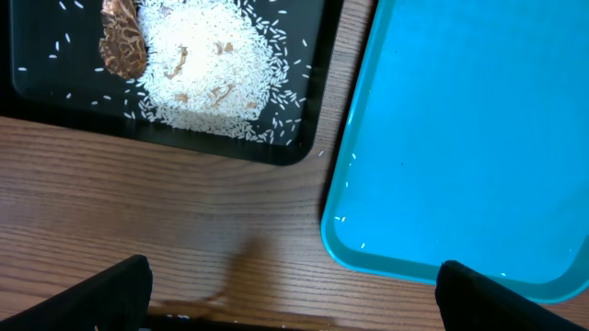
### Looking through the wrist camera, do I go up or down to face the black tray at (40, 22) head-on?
up

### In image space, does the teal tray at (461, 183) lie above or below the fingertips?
above

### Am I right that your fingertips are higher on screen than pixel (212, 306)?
yes

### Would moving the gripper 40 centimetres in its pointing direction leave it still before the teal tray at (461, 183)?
no

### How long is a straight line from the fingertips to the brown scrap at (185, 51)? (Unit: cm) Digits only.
21.9

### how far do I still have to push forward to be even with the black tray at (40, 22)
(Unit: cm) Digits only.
19.8

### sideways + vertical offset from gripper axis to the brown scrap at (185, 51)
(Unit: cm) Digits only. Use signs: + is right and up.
[-9.1, +4.9]

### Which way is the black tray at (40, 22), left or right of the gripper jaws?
left

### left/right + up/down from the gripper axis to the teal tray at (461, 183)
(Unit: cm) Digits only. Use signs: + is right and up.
[+16.5, -7.3]

